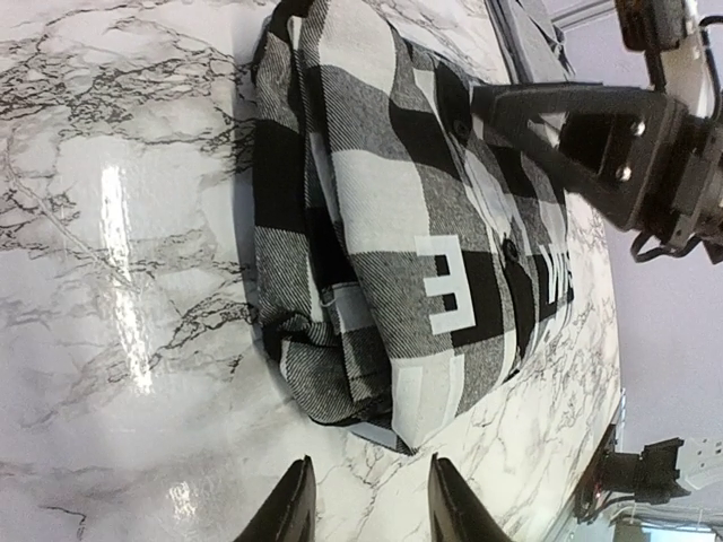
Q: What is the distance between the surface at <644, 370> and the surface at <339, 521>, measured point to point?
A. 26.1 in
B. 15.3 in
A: A
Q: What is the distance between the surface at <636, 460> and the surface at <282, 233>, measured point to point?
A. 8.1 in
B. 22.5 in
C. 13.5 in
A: B
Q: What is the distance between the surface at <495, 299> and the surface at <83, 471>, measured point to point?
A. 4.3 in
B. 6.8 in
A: B
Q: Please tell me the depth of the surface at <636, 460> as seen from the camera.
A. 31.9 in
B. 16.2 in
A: B
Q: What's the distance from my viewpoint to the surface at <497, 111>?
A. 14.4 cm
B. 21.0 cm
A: A
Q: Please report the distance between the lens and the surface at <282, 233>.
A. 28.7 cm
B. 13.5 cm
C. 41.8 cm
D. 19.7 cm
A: B
